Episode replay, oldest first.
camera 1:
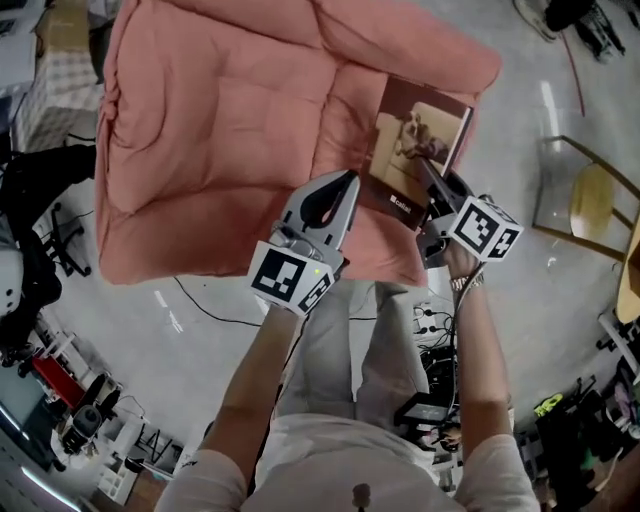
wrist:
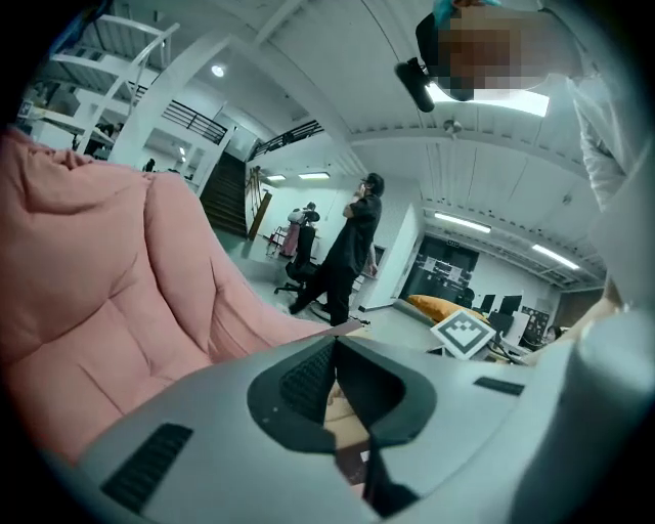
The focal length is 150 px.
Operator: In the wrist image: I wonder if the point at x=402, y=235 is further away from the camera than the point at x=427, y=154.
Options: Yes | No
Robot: Yes
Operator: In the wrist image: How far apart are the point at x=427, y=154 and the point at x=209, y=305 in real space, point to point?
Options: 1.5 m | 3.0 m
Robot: 3.0 m
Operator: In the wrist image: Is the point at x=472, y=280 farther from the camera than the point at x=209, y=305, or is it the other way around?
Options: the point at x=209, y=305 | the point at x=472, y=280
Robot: the point at x=472, y=280
